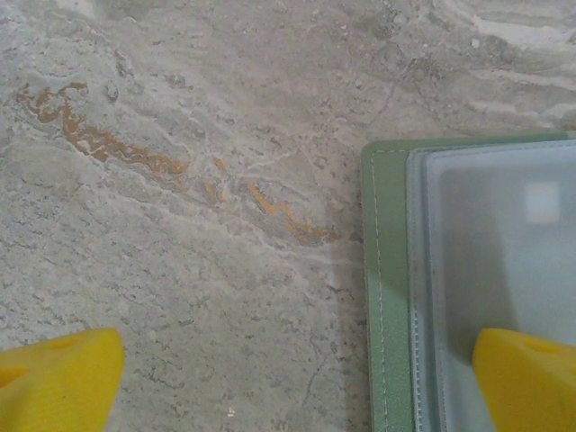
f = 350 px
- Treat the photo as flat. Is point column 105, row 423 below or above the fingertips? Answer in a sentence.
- In the photo, point column 105, row 423 is below the fingertips.
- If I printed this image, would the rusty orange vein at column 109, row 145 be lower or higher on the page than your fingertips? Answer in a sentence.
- In the image, the rusty orange vein at column 109, row 145 appears higher than the fingertips.
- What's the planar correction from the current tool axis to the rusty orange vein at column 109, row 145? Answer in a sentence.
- It's 6.5 centimetres left and 4.2 centimetres up.
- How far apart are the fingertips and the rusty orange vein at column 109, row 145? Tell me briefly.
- About 9.2 centimetres.
